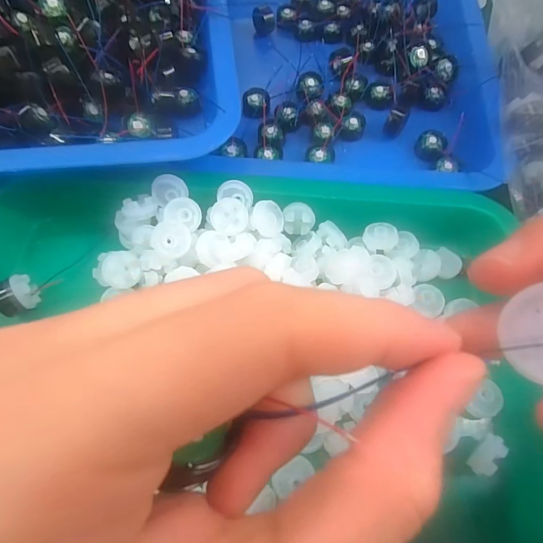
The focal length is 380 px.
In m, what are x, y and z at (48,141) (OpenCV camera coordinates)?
(-0.128, -0.074, 0.218)

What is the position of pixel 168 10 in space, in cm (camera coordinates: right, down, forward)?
(-6.7, -17.0, 24.8)

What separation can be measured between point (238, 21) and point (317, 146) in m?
0.16

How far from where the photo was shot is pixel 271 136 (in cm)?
28.0

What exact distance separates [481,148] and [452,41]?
11.2 cm

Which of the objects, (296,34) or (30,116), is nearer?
(30,116)

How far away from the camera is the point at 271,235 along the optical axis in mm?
223

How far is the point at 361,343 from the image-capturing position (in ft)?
0.20

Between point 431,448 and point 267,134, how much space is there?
25.6 centimetres

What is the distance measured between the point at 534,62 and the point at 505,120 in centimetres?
5.4

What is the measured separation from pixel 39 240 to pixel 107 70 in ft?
0.38

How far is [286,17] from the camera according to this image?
0.34 m

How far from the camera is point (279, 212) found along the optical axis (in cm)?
22.8

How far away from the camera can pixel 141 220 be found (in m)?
0.23

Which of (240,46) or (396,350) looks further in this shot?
(240,46)

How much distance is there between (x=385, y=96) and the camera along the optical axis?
30.0 cm

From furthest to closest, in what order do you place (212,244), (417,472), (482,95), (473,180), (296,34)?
(296,34), (482,95), (473,180), (212,244), (417,472)

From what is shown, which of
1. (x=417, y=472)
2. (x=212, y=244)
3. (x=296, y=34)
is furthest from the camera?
(x=296, y=34)

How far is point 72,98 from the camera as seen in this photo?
23.4 centimetres

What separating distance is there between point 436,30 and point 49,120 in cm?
31.5

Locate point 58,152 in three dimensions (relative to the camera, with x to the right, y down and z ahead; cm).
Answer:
(-11.9, -6.6, 21.2)

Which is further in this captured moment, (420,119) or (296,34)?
(296,34)

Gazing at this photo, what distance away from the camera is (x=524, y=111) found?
0.25 m
